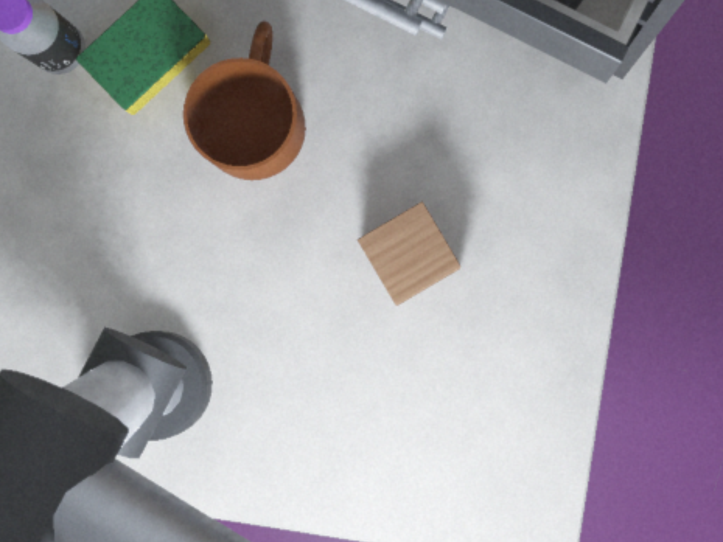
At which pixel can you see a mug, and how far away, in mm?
[246,114], 1145 mm

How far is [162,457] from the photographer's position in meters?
1.143

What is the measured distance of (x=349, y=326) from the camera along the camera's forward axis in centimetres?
113.9

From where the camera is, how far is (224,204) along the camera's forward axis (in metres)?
1.148

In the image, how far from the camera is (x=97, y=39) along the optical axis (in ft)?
3.685

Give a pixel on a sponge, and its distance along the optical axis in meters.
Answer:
(143,50), 1.121 meters

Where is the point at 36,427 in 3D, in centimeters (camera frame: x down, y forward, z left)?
(6.8, 62.4, 14.1)

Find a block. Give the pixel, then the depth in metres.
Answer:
[409,253], 1.079 metres

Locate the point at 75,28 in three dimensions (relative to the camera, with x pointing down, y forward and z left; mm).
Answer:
(-195, 1138, 228)

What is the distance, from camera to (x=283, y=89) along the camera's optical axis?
1.144 m

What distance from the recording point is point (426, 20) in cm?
108.7

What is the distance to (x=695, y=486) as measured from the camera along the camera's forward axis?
1.806 metres

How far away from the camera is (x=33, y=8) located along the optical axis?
1.039 meters

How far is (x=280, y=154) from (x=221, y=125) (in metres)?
0.093

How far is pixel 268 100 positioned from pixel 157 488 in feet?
1.784
